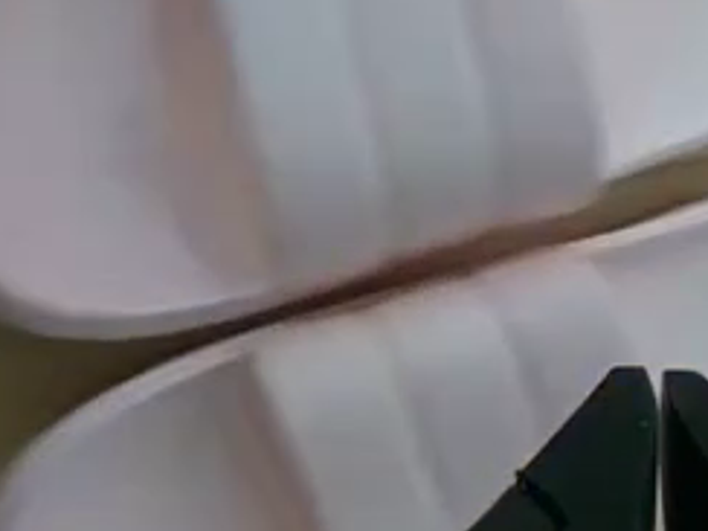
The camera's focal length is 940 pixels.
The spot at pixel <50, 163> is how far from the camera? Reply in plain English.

The spot at pixel <50, 163> appears at a camera distance of 19.0 centimetres.

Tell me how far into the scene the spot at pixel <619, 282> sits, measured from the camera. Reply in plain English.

Along the camera's viewing axis, the spot at pixel <619, 282> is 23.7 centimetres out.

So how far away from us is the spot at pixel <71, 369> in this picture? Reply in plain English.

From the viewpoint of this photo, the spot at pixel <71, 369> is 21.6 centimetres away.

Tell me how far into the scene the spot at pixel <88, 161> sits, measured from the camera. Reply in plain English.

Relative to the camera, the spot at pixel <88, 161> sits at a depth of 19.2 centimetres.

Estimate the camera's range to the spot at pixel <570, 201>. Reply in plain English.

The camera sees the spot at pixel <570, 201> at a depth of 20.0 centimetres.

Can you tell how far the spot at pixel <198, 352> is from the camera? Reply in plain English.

The estimated depth of the spot at pixel <198, 352> from the camera is 20.2 centimetres.

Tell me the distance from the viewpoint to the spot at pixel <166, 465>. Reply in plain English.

Looking through the camera, the spot at pixel <166, 465> is about 19.7 centimetres away.

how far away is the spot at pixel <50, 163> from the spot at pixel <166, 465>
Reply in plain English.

Straight-line distance, the spot at pixel <166, 465> to the spot at pixel <50, 163>: 6.2 centimetres.

